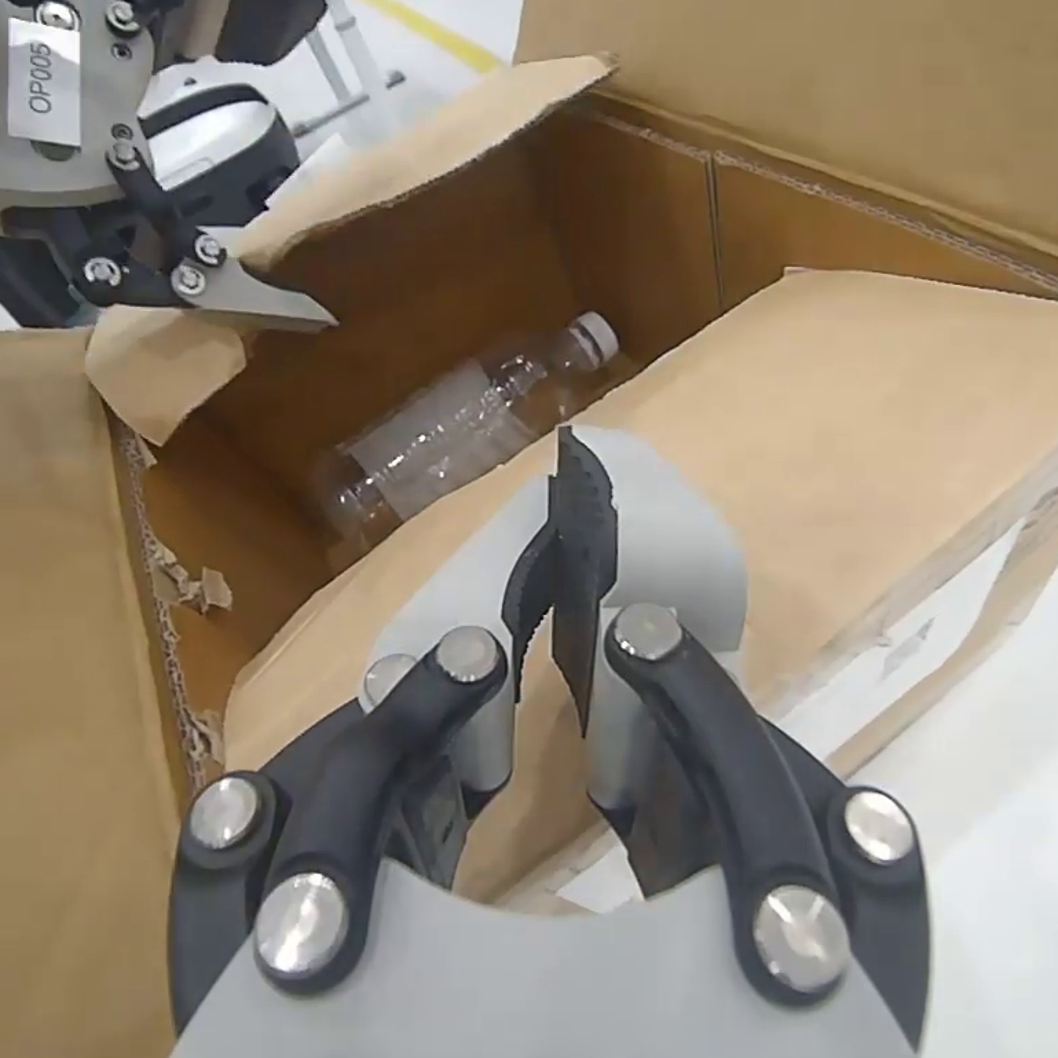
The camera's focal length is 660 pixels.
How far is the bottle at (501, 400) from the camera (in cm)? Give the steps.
Actual size ≈ 17.9 cm
Opposite edges: (324, 516), (611, 329)
Size in the image = √((611 − 324)² + (516 − 329)²) = 343 px
Depth = focal length × actual size ÷ size in the image = 660 × 17.9 ÷ 343 = 34.4 cm
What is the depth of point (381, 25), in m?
2.938
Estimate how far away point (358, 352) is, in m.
0.334
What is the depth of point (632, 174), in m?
0.279
